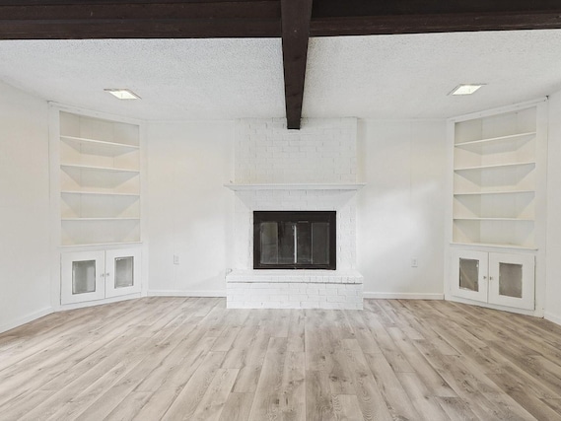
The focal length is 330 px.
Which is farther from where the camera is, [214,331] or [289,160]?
[289,160]

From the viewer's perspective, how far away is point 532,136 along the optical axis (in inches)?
150

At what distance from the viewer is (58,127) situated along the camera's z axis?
4076mm

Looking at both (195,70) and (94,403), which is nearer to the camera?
(94,403)

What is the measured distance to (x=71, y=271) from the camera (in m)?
4.14

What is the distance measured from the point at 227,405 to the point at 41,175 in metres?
3.40

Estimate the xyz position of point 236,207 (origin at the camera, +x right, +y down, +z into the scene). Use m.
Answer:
(-0.60, -0.04, 4.57)

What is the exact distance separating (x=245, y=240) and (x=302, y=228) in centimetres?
79

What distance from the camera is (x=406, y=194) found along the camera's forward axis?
447cm

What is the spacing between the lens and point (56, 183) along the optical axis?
4.05 m

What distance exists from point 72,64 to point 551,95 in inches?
189

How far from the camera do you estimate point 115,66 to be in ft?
9.59

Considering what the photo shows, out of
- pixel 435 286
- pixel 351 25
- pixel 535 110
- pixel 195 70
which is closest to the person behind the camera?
pixel 351 25

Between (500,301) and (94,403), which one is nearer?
(94,403)

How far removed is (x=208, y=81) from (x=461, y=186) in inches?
136

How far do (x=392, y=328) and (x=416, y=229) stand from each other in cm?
164

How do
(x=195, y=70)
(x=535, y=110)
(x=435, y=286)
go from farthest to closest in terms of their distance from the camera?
(x=435, y=286), (x=535, y=110), (x=195, y=70)

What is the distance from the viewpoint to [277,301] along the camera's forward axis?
407cm

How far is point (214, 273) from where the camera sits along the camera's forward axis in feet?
15.3

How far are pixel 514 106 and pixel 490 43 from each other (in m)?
1.87

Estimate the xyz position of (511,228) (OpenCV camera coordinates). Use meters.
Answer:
(2.89, 0.22, 4.06)

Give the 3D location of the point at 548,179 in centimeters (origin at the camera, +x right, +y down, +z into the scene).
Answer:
(297, -34, 357)

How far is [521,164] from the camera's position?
378 centimetres
